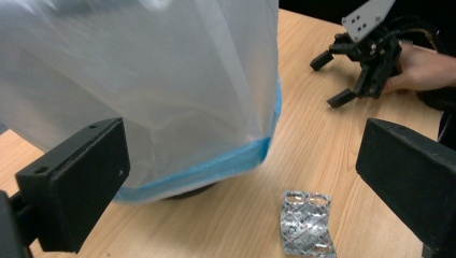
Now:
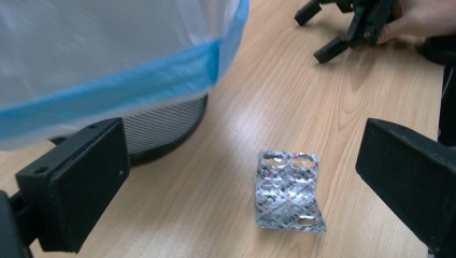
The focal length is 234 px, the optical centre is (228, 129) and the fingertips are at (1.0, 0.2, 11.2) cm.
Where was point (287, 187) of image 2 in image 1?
[305, 219]
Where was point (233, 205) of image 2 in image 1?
[263, 232]
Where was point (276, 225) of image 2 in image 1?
[298, 252]
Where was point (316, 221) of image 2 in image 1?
[329, 250]
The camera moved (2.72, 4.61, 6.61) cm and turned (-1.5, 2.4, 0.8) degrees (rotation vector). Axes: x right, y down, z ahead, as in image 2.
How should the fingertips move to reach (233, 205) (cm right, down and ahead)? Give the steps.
In image 1: (263, 232)
Lens distortion: small
With the camera's turn undone = (263, 232) rotated by (1.5, -2.4, -0.8) degrees = (254, 224)
Disparity in x = 254 - 233 = 21 px
Pixels from centre = 254 - 228 = 26 px
Depth = (focal length * move right - pixels from centre * move ahead) / disparity = (234 * 2.72 - 26 * 6.61) / 21 = (636.48 - 171.86) / 21 = 464.62 / 21 = 22.1 cm
Right of the camera: about 0.6 cm
Down from the camera: about 7.3 cm
From the fingertips = (right, down, depth) - fingertips = (0.6, 7.3, 22.1) - (1.0, 0.2, 11.2) = (-0.4, 7.1, 10.9) cm
Between the fingers? no
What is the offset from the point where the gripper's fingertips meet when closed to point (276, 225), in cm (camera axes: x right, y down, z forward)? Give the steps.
In image 1: (298, 252)
Lens distortion: small, but there's too little parallax to triangulate reliably
Estimated depth: about 18.9 cm
Right of the camera = (x - centre x) * depth / focal length = (276 - 228) * 18.9 / 234 = 3.9 cm
Down from the camera = (y - centre y) * depth / focal length = (225 - 129) * 18.9 / 234 = 7.8 cm
From the fingertips = (right, down, depth) - fingertips = (3.9, 7.8, 18.9) - (1.0, 0.2, 11.2) = (2.9, 7.6, 7.7) cm
Between the fingers? no
